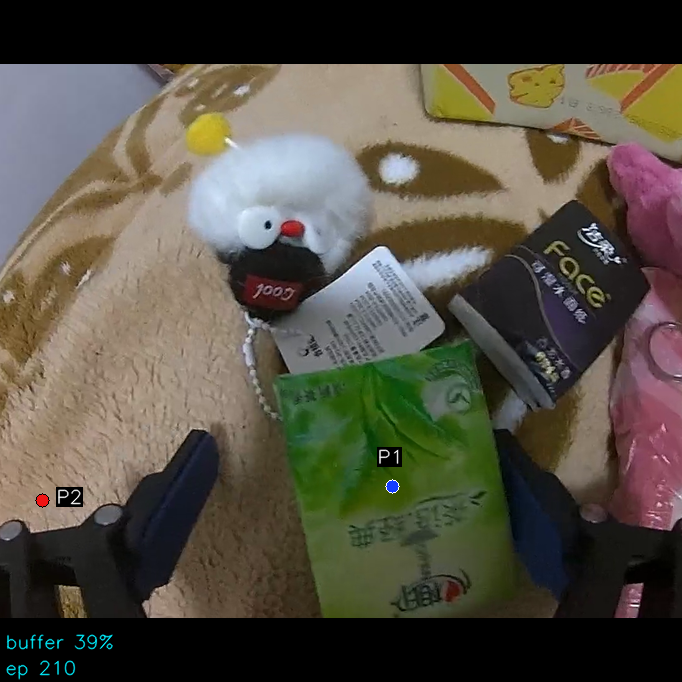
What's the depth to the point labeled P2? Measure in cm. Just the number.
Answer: 11.8
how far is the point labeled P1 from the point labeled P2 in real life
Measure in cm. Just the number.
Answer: 15.0
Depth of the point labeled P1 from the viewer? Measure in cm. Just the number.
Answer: 8.4
